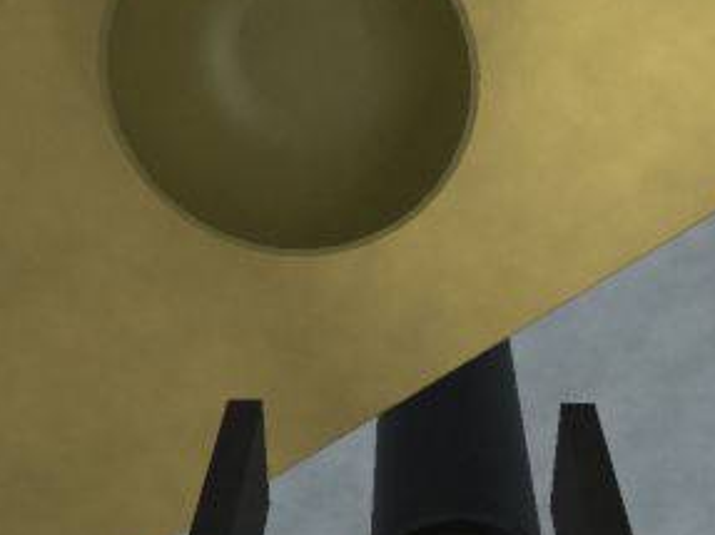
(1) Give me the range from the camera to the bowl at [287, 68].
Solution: Approx. 0.383 m.
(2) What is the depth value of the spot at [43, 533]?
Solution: Approx. 0.506 m.
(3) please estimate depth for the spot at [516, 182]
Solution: Approx. 0.404 m.
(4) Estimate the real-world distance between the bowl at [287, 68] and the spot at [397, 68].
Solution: Approx. 0.042 m.
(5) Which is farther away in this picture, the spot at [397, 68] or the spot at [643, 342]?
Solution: The spot at [643, 342].
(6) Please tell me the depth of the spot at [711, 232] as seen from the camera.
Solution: Approx. 1.147 m.
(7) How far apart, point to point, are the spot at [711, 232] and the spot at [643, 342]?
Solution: Approx. 0.166 m.
